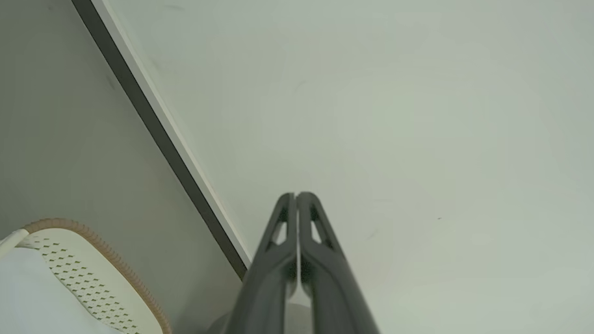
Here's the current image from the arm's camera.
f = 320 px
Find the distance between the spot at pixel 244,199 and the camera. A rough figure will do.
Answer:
31 inches
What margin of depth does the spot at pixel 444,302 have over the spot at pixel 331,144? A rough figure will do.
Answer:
9 inches
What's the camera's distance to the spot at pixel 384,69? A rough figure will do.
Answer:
24 inches
